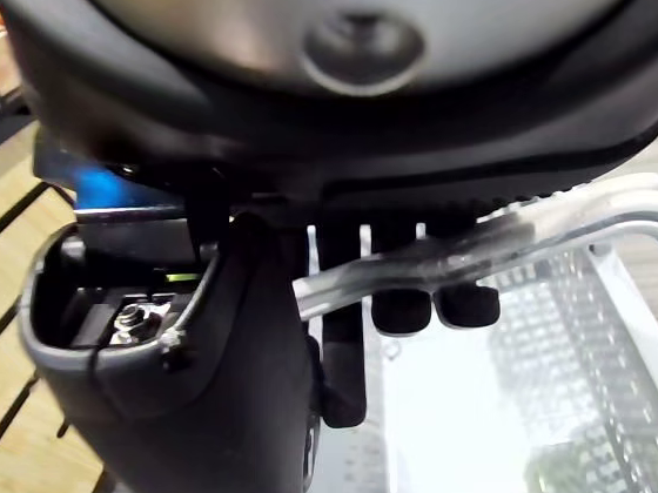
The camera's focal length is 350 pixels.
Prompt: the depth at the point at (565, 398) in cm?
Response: Approx. 25.6 cm.

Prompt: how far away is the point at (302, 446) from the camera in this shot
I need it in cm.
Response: Approx. 8.1 cm.

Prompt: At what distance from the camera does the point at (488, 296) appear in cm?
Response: Approx. 11.1 cm.

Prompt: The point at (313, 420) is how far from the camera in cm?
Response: Approx. 9.2 cm.

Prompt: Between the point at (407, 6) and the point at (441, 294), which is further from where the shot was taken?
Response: The point at (441, 294).

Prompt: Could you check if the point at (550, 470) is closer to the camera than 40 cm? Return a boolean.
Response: True

